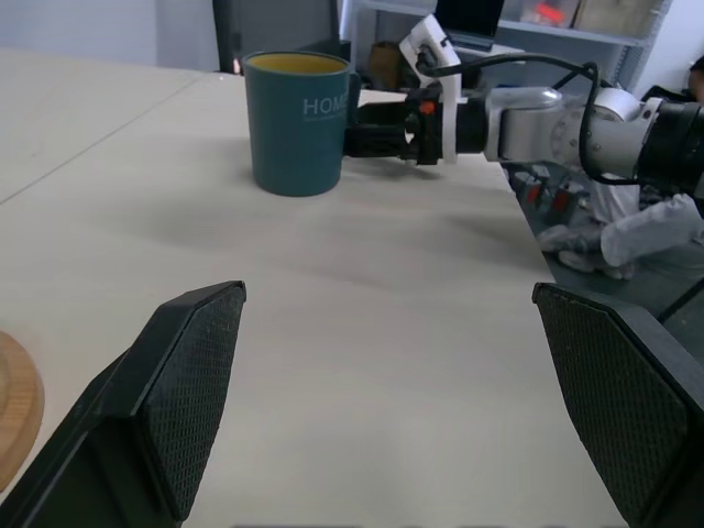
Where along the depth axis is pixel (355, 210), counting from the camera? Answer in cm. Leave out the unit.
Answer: 35.4
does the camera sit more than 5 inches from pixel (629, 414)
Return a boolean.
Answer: False
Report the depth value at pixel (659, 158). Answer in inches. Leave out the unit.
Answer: 12.2
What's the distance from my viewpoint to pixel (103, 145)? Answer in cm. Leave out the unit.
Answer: 41.8
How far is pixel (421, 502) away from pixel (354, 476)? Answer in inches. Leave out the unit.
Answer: 1.1
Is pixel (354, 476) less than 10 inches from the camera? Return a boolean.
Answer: True
